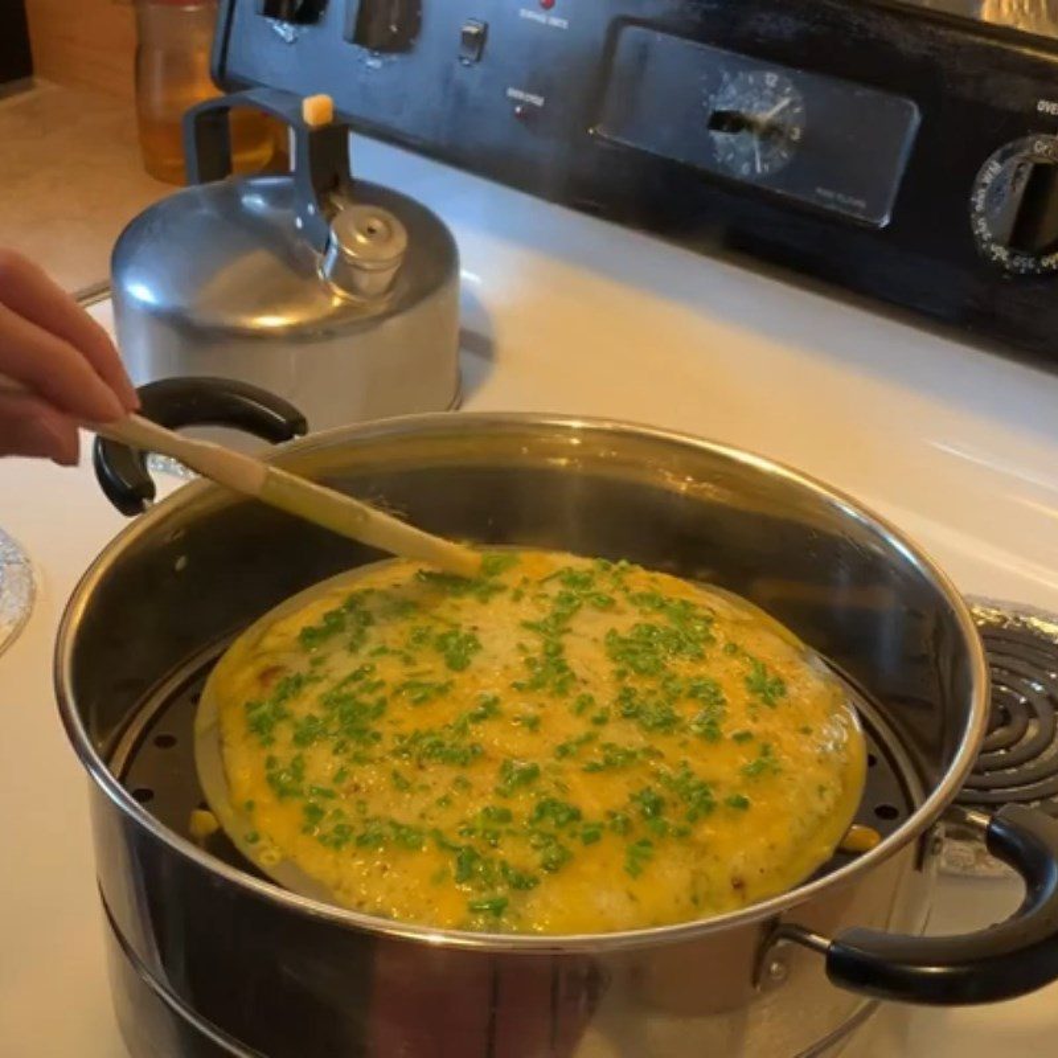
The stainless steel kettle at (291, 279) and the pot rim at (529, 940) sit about 0.53 m from each other.
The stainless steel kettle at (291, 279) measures 0.19 m across.
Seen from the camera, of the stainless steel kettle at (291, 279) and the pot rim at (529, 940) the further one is the stainless steel kettle.
